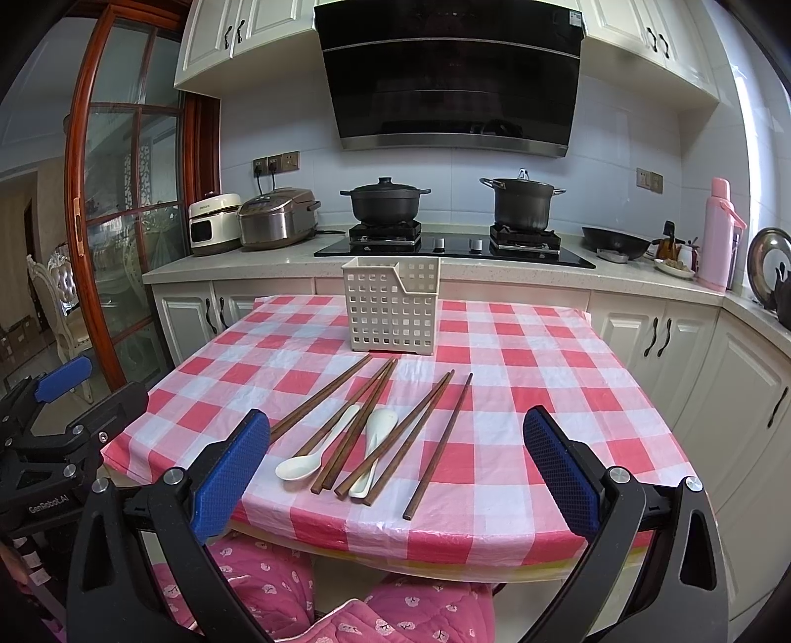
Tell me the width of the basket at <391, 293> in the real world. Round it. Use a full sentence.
The estimated width of the basket at <391, 293> is 14 centimeters.
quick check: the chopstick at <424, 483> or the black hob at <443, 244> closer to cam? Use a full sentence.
Of the chopstick at <424, 483> and the black hob at <443, 244>, nearest the camera position is the chopstick.
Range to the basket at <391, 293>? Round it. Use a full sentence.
The scene depth at the basket at <391, 293> is 46 centimeters.
